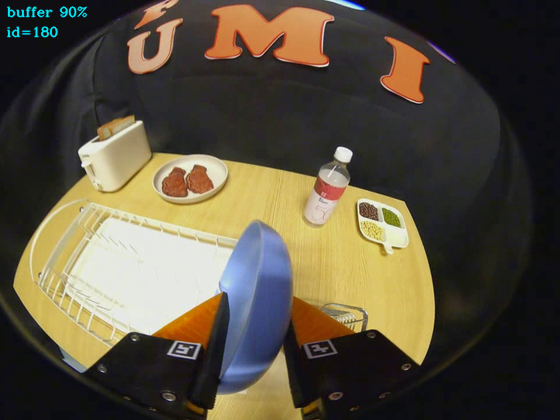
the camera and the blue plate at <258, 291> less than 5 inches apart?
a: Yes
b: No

a

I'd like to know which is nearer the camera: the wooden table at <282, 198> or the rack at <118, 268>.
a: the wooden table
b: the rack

b

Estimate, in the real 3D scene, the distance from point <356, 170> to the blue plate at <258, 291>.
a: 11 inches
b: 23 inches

b

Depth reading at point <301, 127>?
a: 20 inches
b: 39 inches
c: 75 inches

a

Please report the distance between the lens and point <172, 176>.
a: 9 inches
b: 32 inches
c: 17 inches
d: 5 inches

c

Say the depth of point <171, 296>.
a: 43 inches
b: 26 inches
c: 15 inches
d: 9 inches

d

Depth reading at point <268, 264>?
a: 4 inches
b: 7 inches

a

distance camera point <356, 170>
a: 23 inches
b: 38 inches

a

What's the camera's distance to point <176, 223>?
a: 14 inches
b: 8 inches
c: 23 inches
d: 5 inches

a

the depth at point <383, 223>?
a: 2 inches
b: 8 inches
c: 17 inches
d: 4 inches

c

